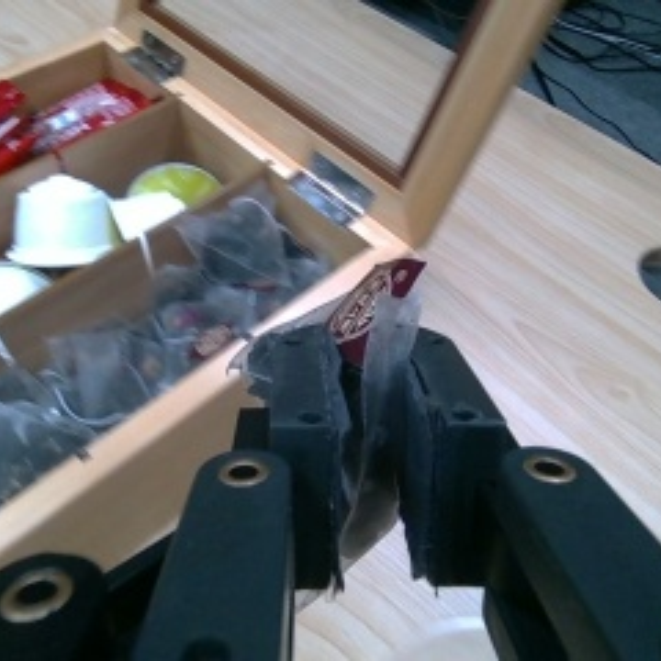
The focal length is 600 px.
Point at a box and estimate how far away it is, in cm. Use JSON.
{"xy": [362, 185], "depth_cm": 25.9}
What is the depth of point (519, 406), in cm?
29.3
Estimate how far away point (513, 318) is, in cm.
32.4
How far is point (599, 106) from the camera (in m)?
1.52
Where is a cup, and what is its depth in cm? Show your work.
Location: (61, 224)
Endpoints: (15, 220), (111, 220)
Size in pixels = 111 − 15 = 96 px
Actual size ≈ 4.1 cm
Depth = focal length × actual size / size in pixels = 600 × 4.1 / 96 = 25.6 cm
